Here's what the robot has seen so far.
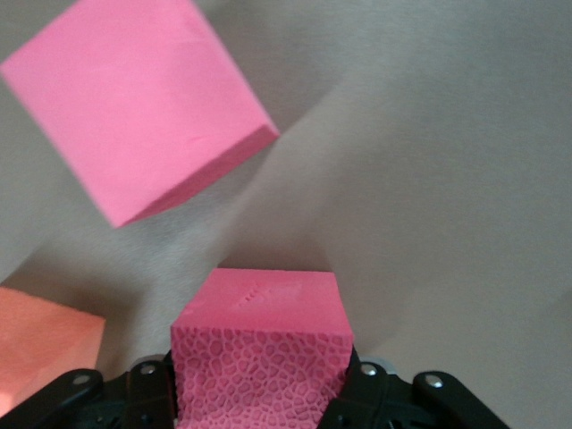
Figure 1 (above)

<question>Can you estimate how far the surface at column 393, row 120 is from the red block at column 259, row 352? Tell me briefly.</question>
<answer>I'd say 0.115 meters.</answer>
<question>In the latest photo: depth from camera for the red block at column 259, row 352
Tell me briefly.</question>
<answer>Depth: 0.112 meters.</answer>
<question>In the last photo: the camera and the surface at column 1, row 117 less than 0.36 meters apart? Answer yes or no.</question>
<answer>yes</answer>
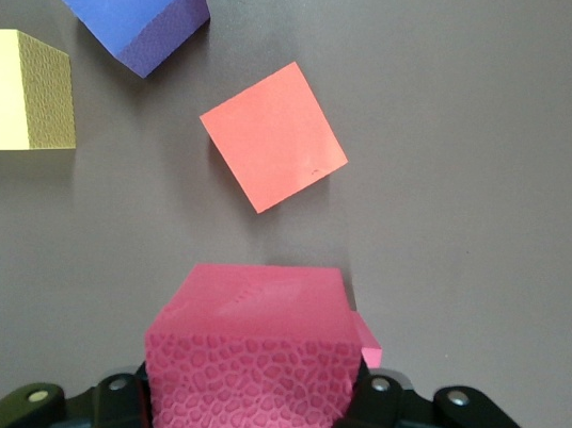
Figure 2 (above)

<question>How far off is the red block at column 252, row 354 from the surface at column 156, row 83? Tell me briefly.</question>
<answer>Around 0.216 meters, point to point.</answer>
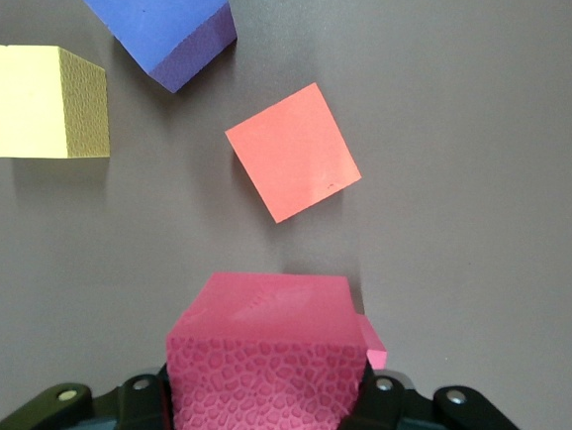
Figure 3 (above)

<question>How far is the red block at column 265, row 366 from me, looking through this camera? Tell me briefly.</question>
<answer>The depth is 0.112 meters.</answer>
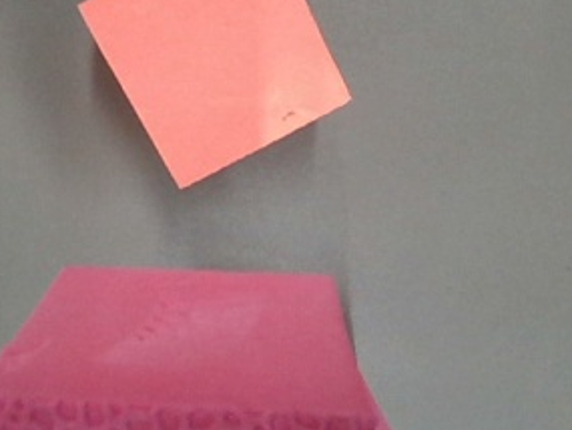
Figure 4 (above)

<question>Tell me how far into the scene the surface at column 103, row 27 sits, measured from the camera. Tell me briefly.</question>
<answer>Roughly 0.218 meters from the viewpoint.</answer>
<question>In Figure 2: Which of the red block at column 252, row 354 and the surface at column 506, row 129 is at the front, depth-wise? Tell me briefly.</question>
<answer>The red block at column 252, row 354.</answer>
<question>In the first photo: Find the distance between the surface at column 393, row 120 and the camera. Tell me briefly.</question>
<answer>0.158 meters or so.</answer>
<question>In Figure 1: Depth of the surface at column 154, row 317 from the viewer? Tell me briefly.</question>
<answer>It's about 0.180 meters away.</answer>
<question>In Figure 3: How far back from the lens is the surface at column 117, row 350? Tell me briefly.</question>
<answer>About 0.302 meters.</answer>
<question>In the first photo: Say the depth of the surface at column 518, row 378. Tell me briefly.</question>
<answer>The depth is 0.177 meters.</answer>
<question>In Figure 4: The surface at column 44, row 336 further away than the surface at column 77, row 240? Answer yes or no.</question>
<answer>no</answer>
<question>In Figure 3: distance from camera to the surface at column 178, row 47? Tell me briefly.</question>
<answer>It's roughly 0.216 meters from the lens.</answer>
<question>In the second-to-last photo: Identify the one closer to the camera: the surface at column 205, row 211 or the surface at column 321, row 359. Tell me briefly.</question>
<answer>Should be the surface at column 321, row 359.</answer>
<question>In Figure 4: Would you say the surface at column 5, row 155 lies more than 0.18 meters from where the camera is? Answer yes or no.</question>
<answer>yes</answer>
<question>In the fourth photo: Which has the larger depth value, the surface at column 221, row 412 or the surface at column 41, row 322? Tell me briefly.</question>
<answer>My answer is the surface at column 41, row 322.</answer>
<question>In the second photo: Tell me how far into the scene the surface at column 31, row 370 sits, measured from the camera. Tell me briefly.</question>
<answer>0.295 meters or so.</answer>
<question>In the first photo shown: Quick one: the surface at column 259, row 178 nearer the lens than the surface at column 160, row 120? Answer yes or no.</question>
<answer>no</answer>
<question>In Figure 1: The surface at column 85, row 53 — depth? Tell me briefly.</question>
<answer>0.100 meters from the camera.</answer>
